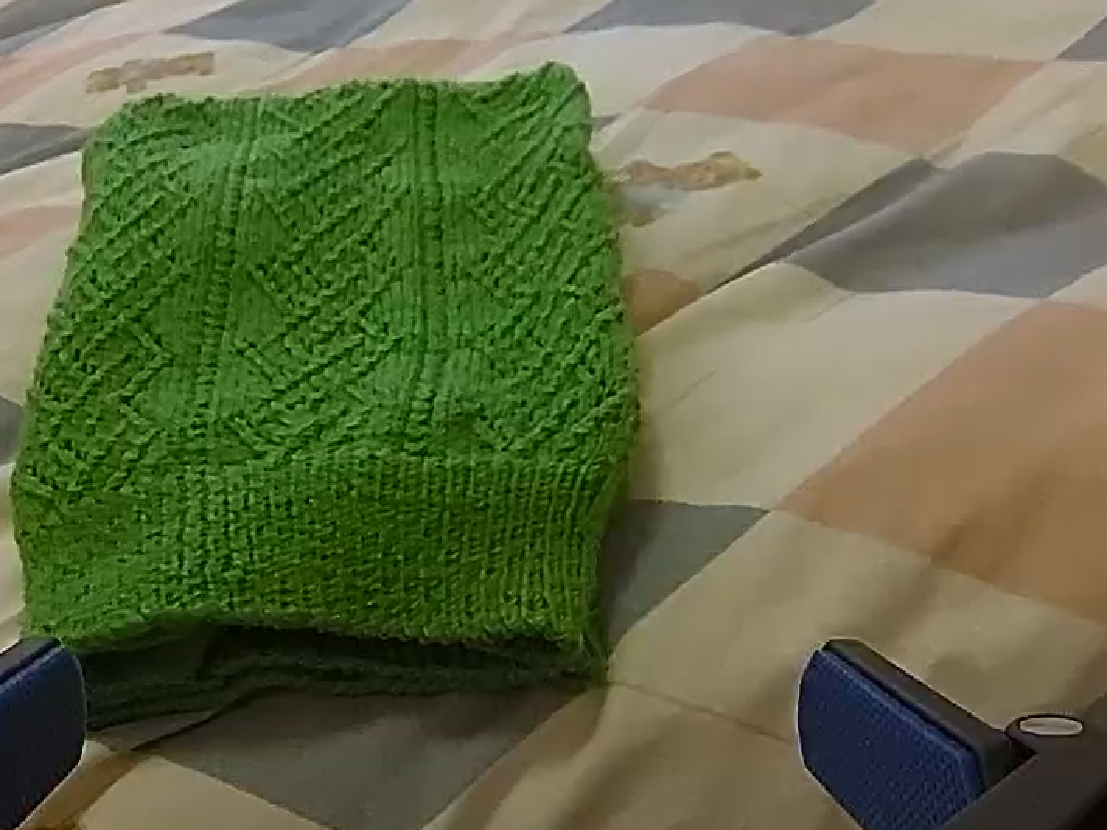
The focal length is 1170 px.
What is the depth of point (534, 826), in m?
0.296
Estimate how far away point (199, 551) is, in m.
0.296
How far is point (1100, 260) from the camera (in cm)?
40.5
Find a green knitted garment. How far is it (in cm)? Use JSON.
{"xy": [327, 434], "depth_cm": 32.4}
